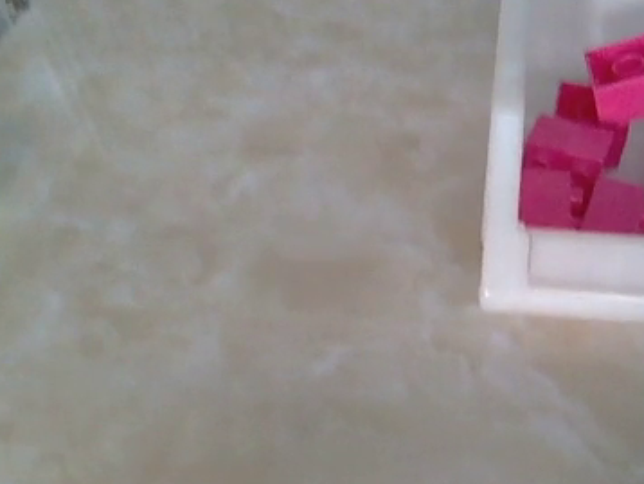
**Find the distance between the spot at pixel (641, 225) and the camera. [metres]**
around 0.253 metres

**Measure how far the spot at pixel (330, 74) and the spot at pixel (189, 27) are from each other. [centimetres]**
around 9.7 centimetres

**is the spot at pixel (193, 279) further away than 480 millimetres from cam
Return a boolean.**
false

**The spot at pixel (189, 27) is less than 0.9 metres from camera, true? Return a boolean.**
true

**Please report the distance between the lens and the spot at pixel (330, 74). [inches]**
around 15.0 inches

